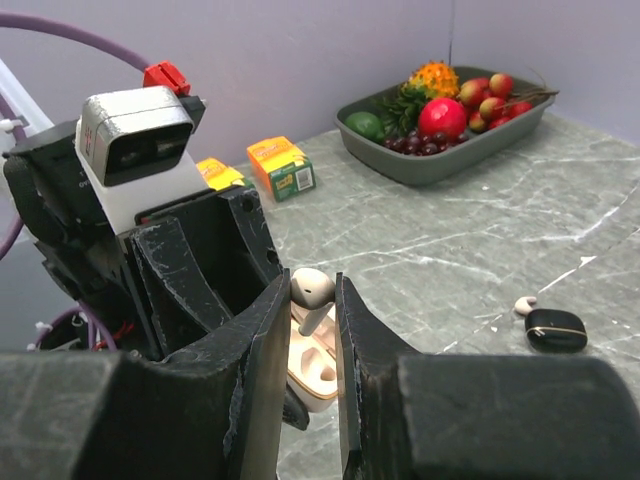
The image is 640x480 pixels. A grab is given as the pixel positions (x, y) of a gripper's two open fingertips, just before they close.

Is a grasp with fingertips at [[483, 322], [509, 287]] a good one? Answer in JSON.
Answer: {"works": false, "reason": "misses"}

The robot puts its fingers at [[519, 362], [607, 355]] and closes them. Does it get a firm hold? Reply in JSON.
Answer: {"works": false, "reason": "slips"}

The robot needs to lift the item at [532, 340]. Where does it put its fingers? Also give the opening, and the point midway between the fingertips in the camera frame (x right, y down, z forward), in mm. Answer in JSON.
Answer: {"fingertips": [[509, 334], [592, 330]], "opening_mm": 82, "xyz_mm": [225, 96, 394]}

